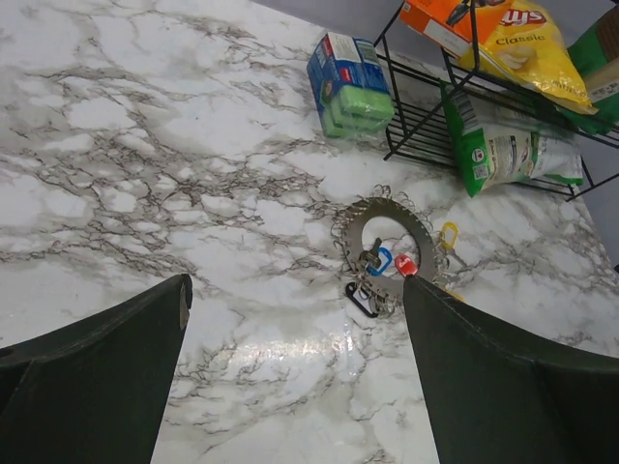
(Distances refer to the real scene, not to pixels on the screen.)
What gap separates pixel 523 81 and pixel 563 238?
1.196 ft

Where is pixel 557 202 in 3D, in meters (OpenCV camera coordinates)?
(0.456, -0.063, 0.697)

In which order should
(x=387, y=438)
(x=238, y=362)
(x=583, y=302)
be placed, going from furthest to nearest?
(x=583, y=302) > (x=387, y=438) > (x=238, y=362)

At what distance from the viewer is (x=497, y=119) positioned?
20.73 inches

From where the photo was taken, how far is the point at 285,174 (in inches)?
17.50

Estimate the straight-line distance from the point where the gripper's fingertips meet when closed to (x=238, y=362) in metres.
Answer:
0.219

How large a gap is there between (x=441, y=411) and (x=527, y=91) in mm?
450

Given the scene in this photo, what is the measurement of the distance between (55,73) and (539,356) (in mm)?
459

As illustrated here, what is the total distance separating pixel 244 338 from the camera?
348mm

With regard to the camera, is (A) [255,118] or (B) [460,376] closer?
(B) [460,376]

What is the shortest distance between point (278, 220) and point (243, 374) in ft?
0.532

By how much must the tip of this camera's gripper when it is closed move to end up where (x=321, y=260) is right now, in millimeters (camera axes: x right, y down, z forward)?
(17, 8, 269)

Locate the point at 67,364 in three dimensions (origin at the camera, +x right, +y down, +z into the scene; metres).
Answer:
(-0.049, 0.026, 0.076)

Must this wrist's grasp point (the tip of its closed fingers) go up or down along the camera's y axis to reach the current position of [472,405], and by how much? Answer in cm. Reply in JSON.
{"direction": "down", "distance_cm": 2.1}

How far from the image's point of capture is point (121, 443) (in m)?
0.096

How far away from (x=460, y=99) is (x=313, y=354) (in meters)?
0.415

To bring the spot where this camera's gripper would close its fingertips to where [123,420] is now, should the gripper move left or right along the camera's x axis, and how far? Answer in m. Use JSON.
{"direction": "left", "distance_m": 0.043}

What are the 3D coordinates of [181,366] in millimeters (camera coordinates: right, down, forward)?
(-110, 109, 316)

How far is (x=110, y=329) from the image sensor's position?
3.64 inches

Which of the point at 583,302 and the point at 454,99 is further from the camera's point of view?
the point at 583,302

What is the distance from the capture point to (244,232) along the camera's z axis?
1.282 feet

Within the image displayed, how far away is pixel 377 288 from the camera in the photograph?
0.431m

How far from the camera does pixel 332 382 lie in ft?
1.207

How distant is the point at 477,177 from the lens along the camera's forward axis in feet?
1.728

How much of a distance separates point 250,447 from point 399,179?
1.233 feet

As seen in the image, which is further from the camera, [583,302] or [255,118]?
[583,302]

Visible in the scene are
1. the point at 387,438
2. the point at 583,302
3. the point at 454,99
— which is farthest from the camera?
the point at 583,302
